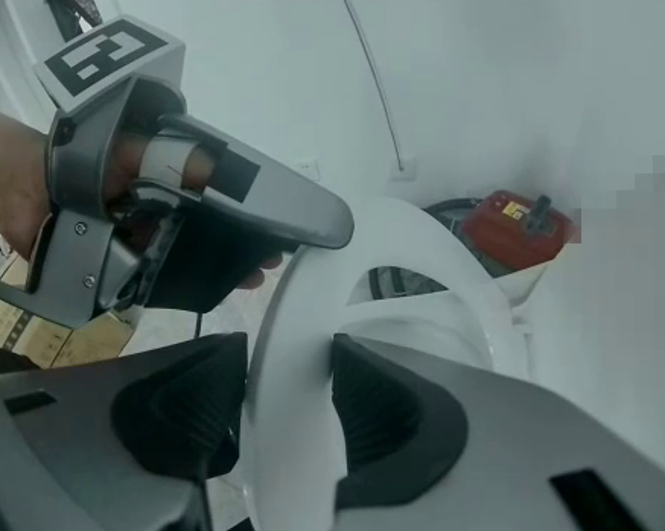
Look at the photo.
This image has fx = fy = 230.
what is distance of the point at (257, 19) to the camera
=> About 37.7 centimetres
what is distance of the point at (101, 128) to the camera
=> About 4.8 centimetres
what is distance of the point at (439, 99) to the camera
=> About 52.2 centimetres
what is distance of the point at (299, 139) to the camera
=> About 68.6 centimetres
